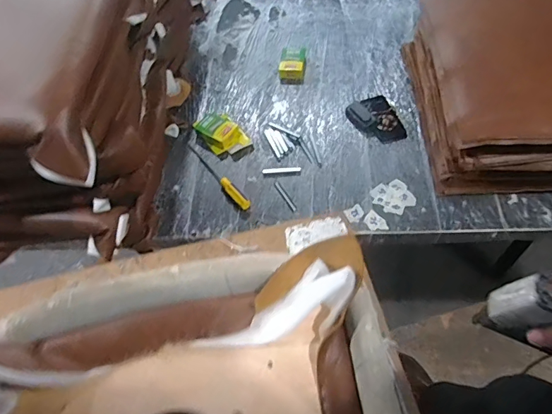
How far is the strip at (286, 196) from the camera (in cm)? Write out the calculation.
Edges: (274, 182), (296, 211)
Physical size across the view ~ 9.6 cm
Size in pixels = sqrt((296 - 274)**2 + (211 - 182)**2) = 36 px
Focal length ~ 420 px
Depth = focal length * physical size / size in pixels = 420 * 9.6 / 36 = 112.0 cm
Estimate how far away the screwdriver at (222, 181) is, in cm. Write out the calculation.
Edges: (187, 144), (249, 209)
Physical size across the view ~ 24.8 cm
Size in pixels = sqrt((249 - 187)**2 + (209 - 144)**2) = 90 px
Depth = focal length * physical size / size in pixels = 420 * 24.8 / 90 = 115.7 cm
